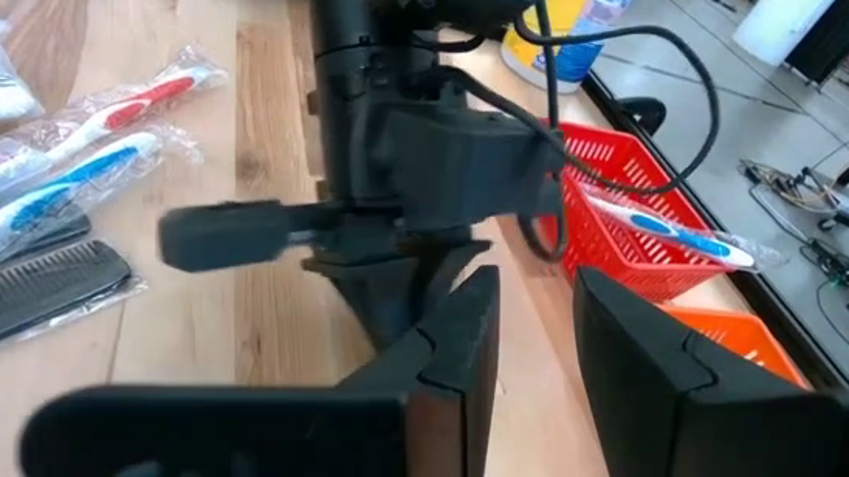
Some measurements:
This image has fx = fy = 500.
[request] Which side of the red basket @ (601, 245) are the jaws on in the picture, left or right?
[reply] left
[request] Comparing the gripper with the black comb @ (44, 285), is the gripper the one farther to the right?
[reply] yes
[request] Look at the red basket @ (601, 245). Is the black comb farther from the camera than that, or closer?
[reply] closer
